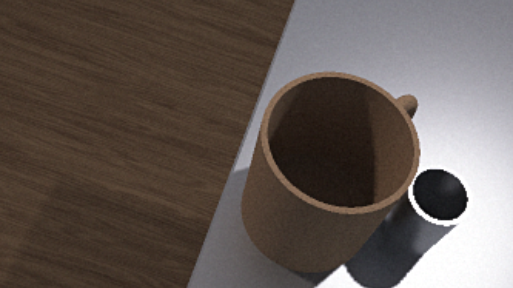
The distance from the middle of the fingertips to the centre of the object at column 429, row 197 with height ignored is 18.5cm.
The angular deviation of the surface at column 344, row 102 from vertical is 0°.
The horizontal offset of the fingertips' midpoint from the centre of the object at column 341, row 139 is 15.5cm.
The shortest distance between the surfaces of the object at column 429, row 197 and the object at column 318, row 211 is 0.6cm.
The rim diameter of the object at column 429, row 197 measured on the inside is 3.5cm.
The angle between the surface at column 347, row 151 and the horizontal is 90°.
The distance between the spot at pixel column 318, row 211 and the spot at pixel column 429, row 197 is 12.2cm.
